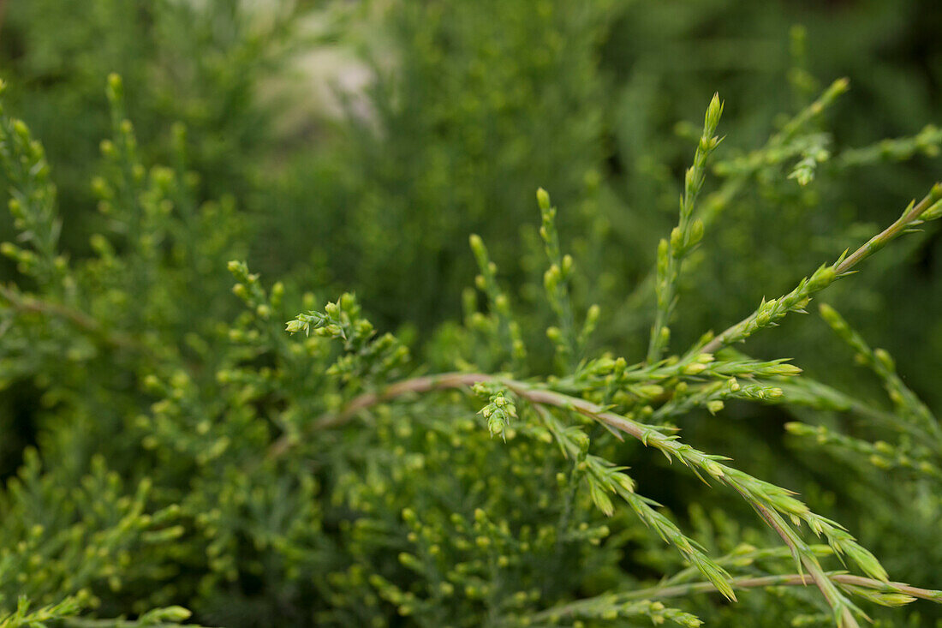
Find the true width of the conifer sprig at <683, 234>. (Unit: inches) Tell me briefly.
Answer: The conifer sprig at <683, 234> is roughly 0.2 inches across.
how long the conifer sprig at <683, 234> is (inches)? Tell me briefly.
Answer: Tip to tip, the conifer sprig at <683, 234> measures about 2.0 inches.
